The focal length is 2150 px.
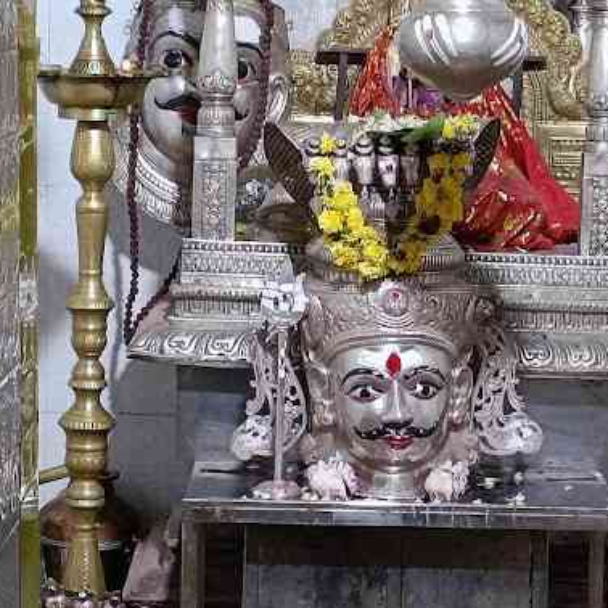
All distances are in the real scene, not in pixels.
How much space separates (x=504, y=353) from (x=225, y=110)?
40.6 inches

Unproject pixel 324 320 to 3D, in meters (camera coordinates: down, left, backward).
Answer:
(0.04, -0.05, -5.52)

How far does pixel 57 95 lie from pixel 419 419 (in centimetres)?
131

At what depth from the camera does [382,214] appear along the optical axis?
553cm

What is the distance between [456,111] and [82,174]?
1.06m

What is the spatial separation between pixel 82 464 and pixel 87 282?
498mm

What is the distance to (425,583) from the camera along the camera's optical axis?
5712 millimetres

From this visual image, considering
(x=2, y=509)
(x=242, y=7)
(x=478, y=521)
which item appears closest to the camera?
(x=2, y=509)

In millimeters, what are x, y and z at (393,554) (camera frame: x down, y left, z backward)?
(663, -237, -5708)

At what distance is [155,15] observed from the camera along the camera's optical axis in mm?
6569

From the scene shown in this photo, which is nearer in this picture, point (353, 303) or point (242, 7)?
point (353, 303)

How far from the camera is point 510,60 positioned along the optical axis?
486cm

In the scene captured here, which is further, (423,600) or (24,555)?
(423,600)

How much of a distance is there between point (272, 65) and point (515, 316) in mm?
1172

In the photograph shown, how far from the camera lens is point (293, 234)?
6.06m

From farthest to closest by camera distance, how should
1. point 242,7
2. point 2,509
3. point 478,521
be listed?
point 242,7, point 478,521, point 2,509

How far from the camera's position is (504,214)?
19.7 ft

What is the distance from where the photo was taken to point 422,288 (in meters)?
5.52

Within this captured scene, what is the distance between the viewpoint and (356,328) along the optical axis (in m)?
5.46

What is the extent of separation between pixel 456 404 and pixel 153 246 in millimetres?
1629

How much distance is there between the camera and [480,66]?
190 inches

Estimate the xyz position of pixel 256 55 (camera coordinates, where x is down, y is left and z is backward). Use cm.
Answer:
(-74, 14, -645)
